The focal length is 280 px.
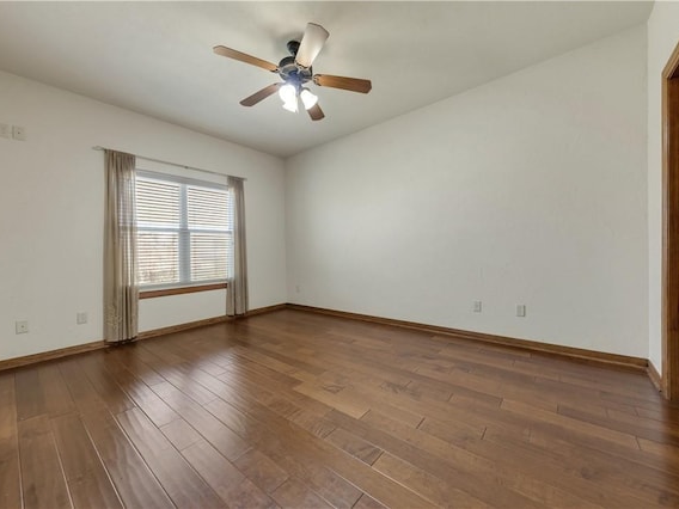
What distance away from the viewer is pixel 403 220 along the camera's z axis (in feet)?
11.7

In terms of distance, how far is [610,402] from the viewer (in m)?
1.70

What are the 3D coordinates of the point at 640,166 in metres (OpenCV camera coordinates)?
(2.38, -0.69, 2.10)

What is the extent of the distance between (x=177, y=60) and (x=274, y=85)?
0.94 m

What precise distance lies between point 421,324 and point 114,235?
367 centimetres

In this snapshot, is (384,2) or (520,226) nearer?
(384,2)

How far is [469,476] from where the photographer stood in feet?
3.98

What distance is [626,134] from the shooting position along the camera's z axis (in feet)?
7.05

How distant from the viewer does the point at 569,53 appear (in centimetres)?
238

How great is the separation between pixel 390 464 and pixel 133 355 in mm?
2830

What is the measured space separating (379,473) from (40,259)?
11.7 feet

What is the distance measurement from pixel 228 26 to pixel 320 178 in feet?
8.39

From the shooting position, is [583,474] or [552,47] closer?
[583,474]

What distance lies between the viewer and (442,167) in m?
3.19

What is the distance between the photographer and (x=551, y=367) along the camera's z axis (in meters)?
2.23

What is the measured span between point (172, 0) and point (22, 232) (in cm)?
251

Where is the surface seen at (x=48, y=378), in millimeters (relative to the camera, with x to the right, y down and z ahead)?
(-2395, 1023, 2451)

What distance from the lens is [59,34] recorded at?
7.29ft

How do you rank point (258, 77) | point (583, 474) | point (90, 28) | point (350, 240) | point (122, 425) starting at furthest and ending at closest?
point (350, 240) > point (258, 77) > point (90, 28) > point (122, 425) > point (583, 474)

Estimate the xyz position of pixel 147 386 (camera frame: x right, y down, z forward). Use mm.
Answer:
(-1468, 1018, 2246)

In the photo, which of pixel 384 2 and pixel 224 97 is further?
pixel 224 97

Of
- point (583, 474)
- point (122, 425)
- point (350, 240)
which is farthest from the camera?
point (350, 240)

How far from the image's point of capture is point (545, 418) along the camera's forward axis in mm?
1581
